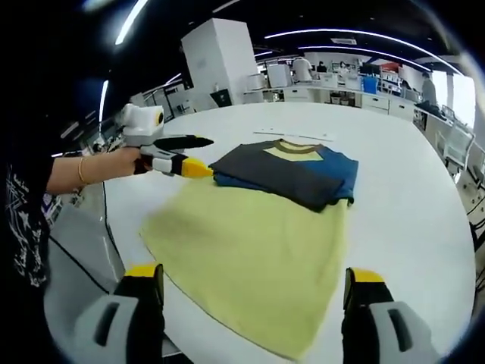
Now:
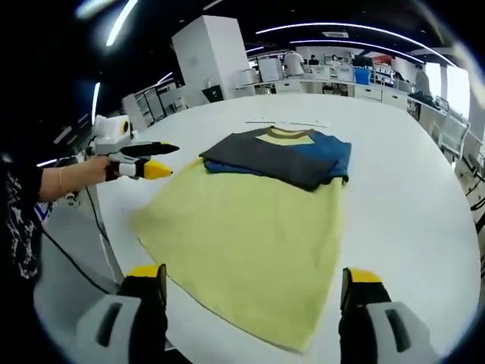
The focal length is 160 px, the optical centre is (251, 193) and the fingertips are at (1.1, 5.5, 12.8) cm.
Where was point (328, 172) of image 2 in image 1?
[335, 193]
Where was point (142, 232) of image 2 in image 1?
[149, 239]
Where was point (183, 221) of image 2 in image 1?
[191, 232]
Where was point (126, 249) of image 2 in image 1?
[134, 255]
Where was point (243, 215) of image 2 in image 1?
[251, 232]
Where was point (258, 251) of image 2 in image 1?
[264, 267]
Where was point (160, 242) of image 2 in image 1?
[168, 251]
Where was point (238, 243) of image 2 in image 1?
[245, 259]
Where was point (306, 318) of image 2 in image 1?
[305, 330]
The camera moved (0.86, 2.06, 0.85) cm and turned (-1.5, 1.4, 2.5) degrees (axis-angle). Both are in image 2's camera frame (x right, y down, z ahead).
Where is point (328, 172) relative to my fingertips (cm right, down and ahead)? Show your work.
Same point in image 1: (335, 193)
Lens distortion: too large to triangulate
Depth by eye ≈ 24.0 cm
Right of the camera ≈ 12.7 cm
Down from the camera ≈ -3.5 cm
From the fingertips = (right, down, depth) - fingertips = (12.7, -3.5, 24.0) - (1.1, 5.5, 12.8) = (11.6, -9.0, 11.2) cm
If I closed now, would that point be between the fingertips? no
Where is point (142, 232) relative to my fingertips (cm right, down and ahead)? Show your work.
Same point in image 1: (149, 239)
Lens distortion: too large to triangulate
Depth by eye ≈ 24.6 cm
Right of the camera ≈ -20.7 cm
Down from the camera ≈ 7.4 cm
From the fingertips = (right, down, depth) - fingertips = (-20.7, 7.4, 24.6) - (1.1, 5.5, 12.8) = (-21.8, 1.9, 11.8) cm
If I closed now, would that point be between the fingertips? no
